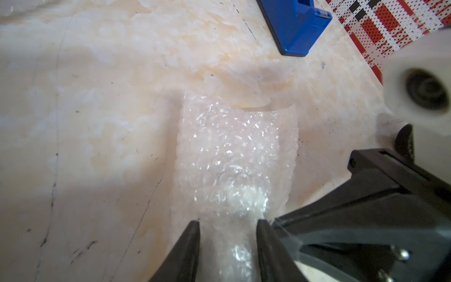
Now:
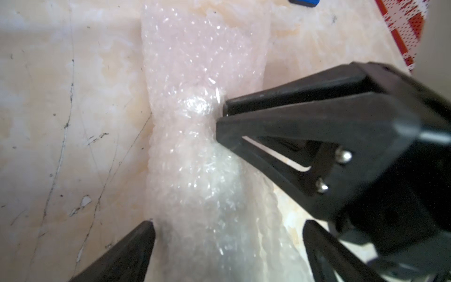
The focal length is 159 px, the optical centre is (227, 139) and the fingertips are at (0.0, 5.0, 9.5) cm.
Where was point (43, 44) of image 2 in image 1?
[21, 140]
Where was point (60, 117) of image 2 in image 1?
[36, 231]
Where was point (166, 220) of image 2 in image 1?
out of view
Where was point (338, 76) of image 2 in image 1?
[373, 187]
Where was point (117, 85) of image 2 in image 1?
[109, 176]
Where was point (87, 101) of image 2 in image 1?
[73, 204]
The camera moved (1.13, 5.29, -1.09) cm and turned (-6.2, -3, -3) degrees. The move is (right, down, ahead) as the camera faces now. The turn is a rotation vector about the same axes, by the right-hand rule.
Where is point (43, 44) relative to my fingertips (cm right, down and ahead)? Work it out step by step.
Same point in image 1: (21, 140)
Lens distortion: small
Without the rotation = (21, 140) rotated by (6.2, 3, 3) degrees = (41, 113)
Disparity in y = 113 - 44 = 69 px
Pixels from centre = 113 - 139 = -26 px
Depth = (focal length * move down - pixels from centre * move ahead) / disparity = (159 * 5.29 - (-26) * (-1.09)) / 69 = (841.11 - 28.34) / 69 = 812.77 / 69 = 11.8 cm
Right of the camera ≈ -13.8 cm
Down from the camera ≈ -6.6 cm
From the fingertips = (right, down, depth) - fingertips = (-13.8, -6.6, 11.8) - (0.0, 5.0, 9.5) = (-13.8, -11.6, 2.3) cm
Between the fingers? no
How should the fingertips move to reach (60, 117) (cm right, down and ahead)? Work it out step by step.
Same point in image 1: (36, 231)
Lens distortion: small
Without the rotation = (36, 231) rotated by (6.2, 3, 3) degrees = (60, 196)
Disparity in y = 196 - 117 = 79 px
Pixels from centre = 196 - 139 = 57 px
Depth = (focal length * move down - pixels from centre * move ahead) / disparity = (159 * 5.29 - 57 * (-1.09)) / 79 = (841.11 - (-62.13)) / 79 = 903.24 / 79 = 11.4 cm
Right of the camera = (x - centre x) * depth / focal length = (60 - 227) * 11.4 / 159 = -12.0 cm
Down from the camera = (y - centre y) * depth / focal length = (117 - 139) * 11.4 / 159 = -1.6 cm
From the fingertips = (right, down, depth) - fingertips = (-12.0, -1.6, 11.4) - (0.0, 5.0, 9.5) = (-12.0, -6.6, 1.9) cm
Between the fingers? no
